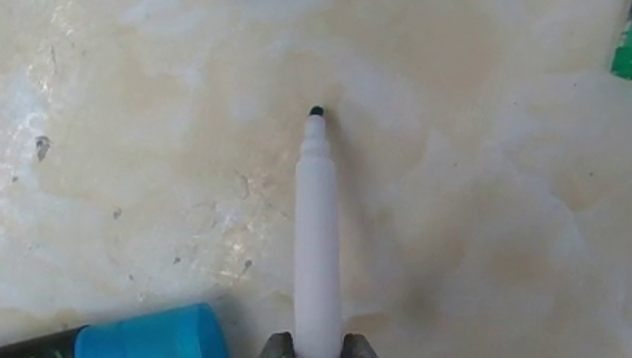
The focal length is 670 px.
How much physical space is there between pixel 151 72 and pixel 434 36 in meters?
0.07

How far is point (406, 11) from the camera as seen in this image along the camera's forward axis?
15.6cm

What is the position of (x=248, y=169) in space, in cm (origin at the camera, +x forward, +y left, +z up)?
(16.3, 1.6, 0.2)

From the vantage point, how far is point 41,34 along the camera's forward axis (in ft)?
0.57

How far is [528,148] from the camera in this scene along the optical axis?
0.15m

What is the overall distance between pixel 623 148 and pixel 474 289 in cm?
4.5

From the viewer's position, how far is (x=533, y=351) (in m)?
0.15

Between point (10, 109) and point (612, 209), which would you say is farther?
point (10, 109)

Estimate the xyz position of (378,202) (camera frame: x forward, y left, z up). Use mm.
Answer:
(157, -15, -6)

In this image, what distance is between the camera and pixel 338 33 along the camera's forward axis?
6.25 inches

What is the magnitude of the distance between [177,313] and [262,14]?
7.3cm

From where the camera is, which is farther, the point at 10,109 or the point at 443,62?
the point at 10,109

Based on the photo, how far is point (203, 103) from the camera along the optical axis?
0.542 ft

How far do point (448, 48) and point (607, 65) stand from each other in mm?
35

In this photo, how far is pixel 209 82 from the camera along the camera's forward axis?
0.541 ft

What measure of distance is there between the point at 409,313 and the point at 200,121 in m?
0.07

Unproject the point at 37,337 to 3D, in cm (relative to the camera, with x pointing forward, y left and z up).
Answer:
(16.6, 6.9, -4.0)

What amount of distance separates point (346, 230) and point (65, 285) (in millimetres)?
75

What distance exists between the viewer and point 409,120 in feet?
0.51

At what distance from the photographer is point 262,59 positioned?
0.532 ft

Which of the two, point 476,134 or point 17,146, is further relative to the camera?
point 17,146
